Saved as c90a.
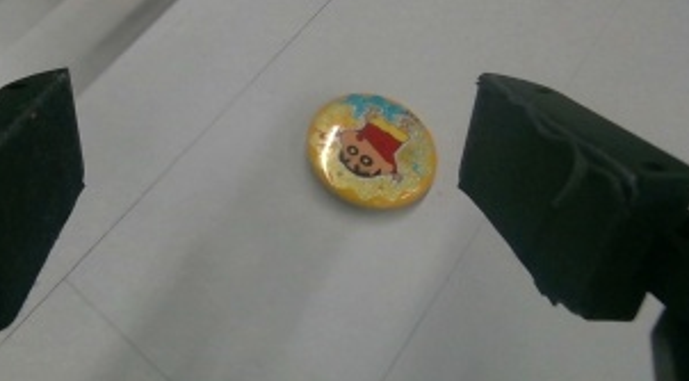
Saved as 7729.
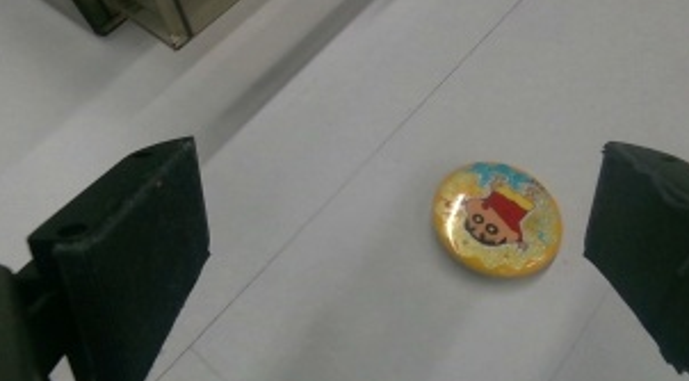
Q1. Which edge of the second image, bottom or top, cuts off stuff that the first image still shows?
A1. bottom

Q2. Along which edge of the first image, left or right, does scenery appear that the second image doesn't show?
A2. right

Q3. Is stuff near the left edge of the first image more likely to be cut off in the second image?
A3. no

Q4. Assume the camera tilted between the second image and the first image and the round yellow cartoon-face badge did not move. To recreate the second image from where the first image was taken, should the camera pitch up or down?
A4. up

